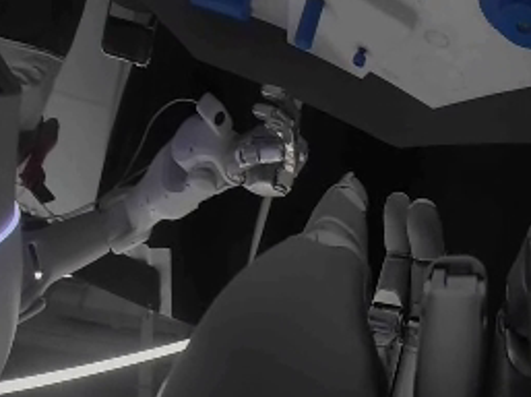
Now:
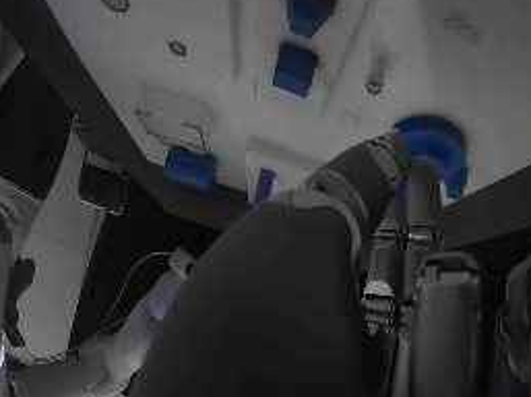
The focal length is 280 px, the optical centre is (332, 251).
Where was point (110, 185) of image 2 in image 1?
[136, 36]
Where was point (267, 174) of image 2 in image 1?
[315, 1]
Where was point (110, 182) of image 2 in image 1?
[136, 34]
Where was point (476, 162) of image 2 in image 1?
out of view
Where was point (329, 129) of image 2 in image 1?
out of view
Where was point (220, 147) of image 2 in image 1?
out of view
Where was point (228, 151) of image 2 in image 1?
out of view
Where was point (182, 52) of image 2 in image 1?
out of view
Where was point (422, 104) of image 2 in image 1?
out of view
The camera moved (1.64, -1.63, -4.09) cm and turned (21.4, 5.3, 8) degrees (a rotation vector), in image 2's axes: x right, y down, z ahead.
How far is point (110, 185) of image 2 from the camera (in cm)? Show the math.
Match in image 1: (136, 36)
Lens distortion: too large to triangulate
Depth by eye ~ 127.2 cm
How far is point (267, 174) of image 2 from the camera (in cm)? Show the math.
Match in image 1: (315, 1)
Lens distortion: too large to triangulate
Depth by eye ~ 28.4 cm
